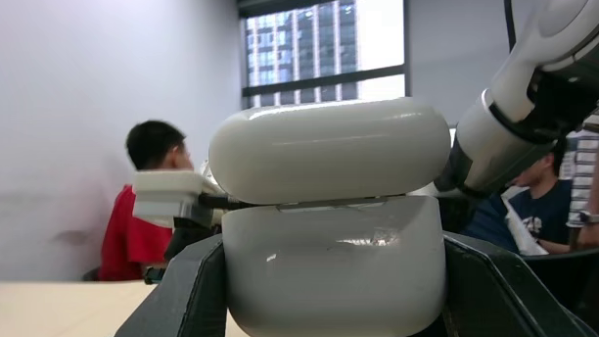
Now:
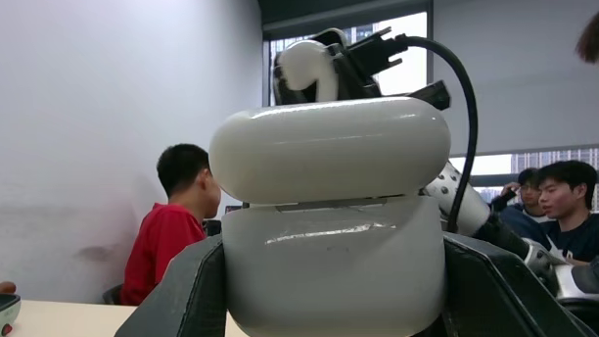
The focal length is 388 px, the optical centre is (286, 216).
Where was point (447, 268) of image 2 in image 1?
on the gripper
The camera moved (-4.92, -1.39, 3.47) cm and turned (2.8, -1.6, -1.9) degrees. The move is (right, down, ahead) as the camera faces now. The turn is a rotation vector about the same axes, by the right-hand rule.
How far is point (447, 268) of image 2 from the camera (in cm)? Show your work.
Match in image 1: it moves with the camera, so can't triangulate
Depth by eye ≈ 8.9 cm
